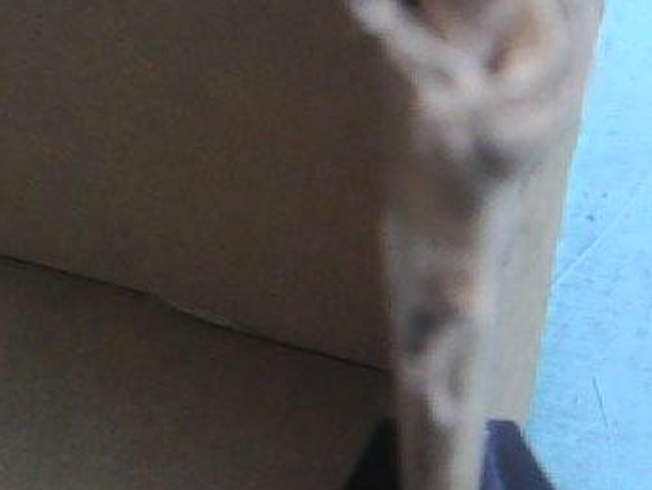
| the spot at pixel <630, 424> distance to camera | 9.0in |
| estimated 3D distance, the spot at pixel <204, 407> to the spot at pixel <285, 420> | 0.8in |
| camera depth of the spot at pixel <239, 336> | 9.5in |
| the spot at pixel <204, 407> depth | 9.1in |
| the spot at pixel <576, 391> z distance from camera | 9.2in |
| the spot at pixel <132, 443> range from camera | 9.1in |
